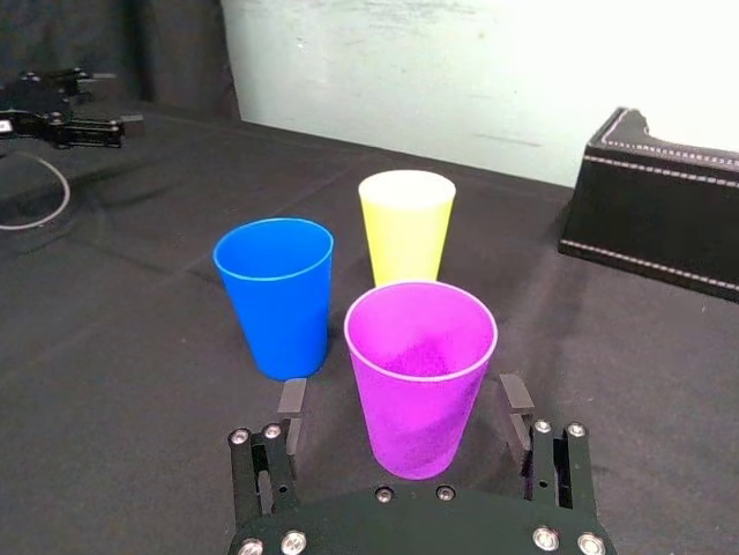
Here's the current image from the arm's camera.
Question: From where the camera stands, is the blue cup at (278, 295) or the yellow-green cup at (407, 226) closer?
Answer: the blue cup

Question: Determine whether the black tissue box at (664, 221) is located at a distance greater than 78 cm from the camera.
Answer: no

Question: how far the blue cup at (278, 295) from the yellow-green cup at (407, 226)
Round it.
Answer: 10 cm

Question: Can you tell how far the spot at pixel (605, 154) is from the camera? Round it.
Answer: 33 cm

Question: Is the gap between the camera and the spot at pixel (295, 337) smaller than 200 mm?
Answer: no

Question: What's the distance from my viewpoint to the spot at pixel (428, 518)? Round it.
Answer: 11 cm

